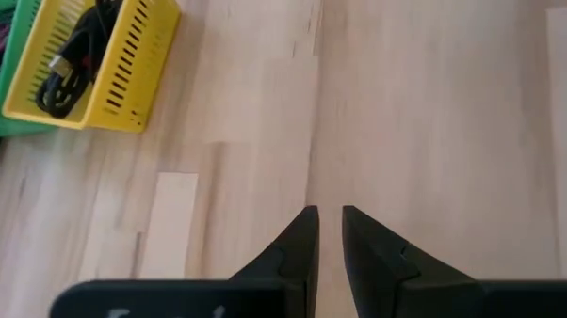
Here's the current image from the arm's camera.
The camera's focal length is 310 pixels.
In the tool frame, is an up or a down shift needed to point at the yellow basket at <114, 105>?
up
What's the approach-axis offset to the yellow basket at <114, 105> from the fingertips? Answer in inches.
~5.5 in
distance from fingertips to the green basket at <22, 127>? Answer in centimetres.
~35.6 cm
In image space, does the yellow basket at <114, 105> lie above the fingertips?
yes
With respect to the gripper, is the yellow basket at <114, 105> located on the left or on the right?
left
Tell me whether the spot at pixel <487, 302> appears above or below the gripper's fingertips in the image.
below
